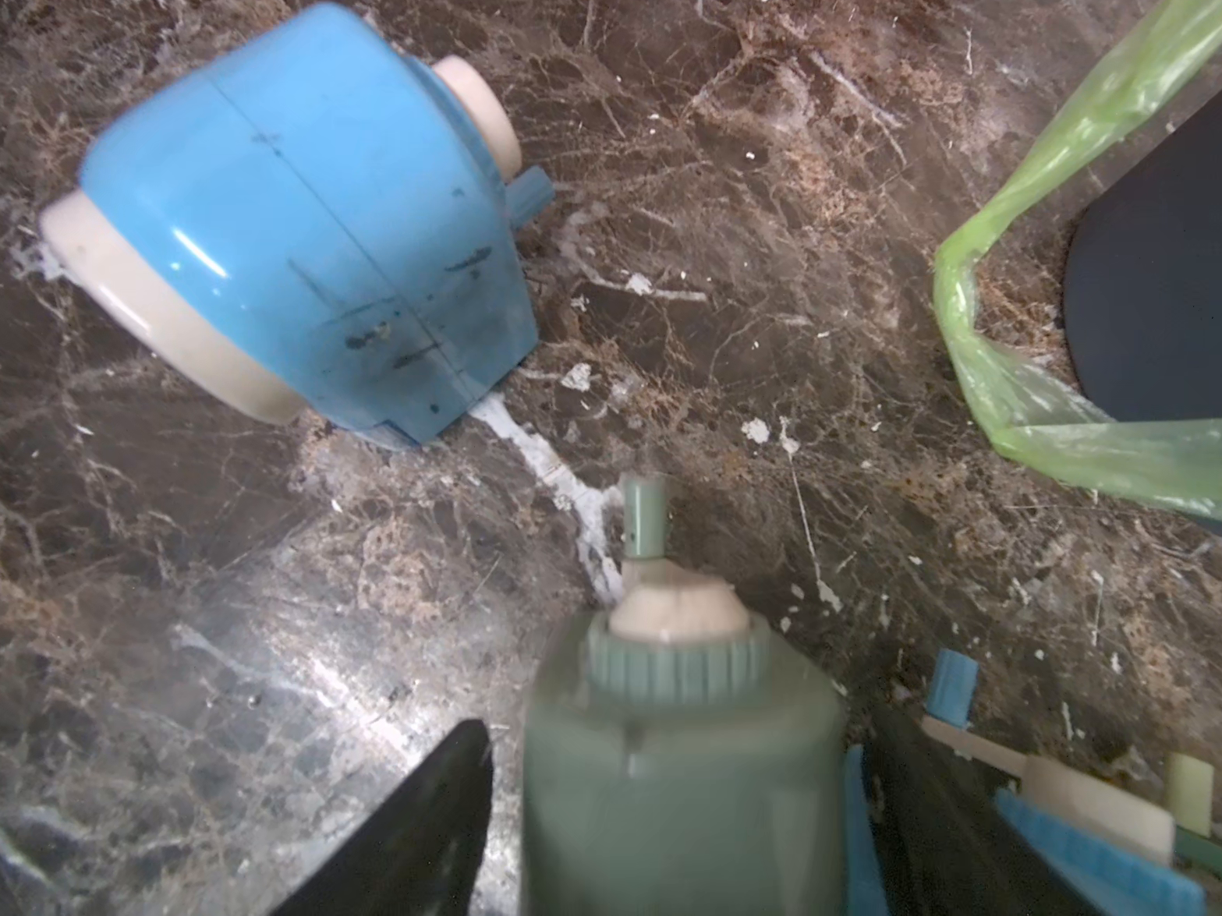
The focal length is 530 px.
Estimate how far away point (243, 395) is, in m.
0.098
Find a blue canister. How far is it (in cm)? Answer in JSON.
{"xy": [287, 225], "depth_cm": 9.0}
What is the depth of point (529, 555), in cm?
16.2
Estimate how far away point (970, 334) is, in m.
0.153
